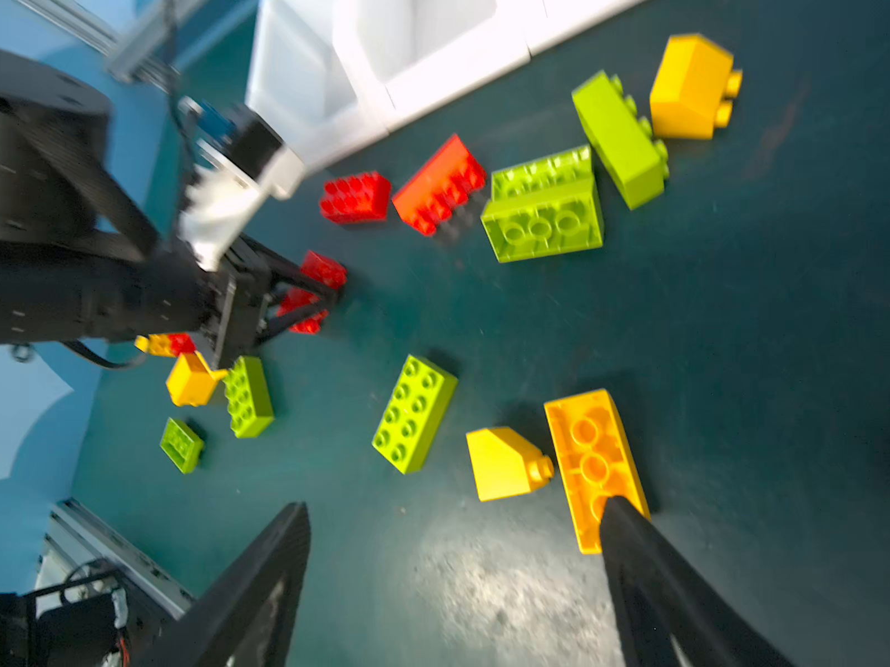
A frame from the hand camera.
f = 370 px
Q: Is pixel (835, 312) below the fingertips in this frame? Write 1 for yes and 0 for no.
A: 0
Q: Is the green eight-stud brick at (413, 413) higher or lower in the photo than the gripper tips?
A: higher
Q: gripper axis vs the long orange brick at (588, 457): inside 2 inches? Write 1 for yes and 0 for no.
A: 0
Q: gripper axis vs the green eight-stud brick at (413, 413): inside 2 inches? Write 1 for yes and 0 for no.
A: 0
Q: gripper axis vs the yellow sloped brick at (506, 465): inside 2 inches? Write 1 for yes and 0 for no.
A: 0
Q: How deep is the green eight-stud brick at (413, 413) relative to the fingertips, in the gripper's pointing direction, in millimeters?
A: approx. 131 millimeters
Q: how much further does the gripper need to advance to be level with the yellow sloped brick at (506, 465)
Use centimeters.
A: approx. 7.9 centimeters
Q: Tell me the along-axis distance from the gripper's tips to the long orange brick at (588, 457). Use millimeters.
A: approx. 73 millimeters
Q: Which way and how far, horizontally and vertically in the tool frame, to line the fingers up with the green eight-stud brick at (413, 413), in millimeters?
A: left by 21 millimeters; down by 72 millimeters
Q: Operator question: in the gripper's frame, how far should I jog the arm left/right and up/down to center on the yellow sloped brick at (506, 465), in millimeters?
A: right by 30 millimeters; down by 60 millimeters
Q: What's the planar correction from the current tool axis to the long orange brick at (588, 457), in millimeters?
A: right by 68 millimeters; down by 49 millimeters
